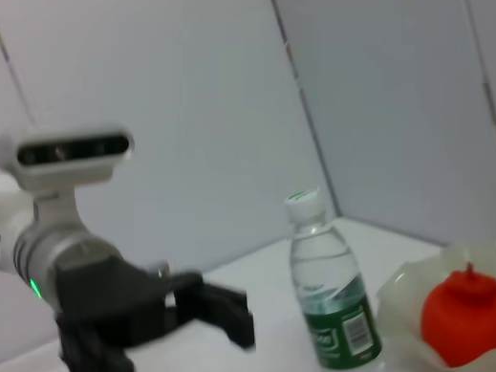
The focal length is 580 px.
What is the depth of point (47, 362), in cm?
74.4
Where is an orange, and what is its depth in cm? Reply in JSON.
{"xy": [475, 314], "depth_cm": 46.6}
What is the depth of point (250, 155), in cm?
90.6
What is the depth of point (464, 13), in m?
0.555
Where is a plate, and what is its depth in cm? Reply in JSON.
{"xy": [409, 289], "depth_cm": 55.2}
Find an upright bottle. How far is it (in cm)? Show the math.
Pixel: (330, 297)
Edge pixels: (298, 303), (364, 284)
Size in pixels = sqrt((364 - 298)**2 + (303 - 284)**2) = 69 px
True size ~ 5.8 cm
Distance = focal length * true size / size in pixels = 580 * 5.8 / 69 = 48.8 cm
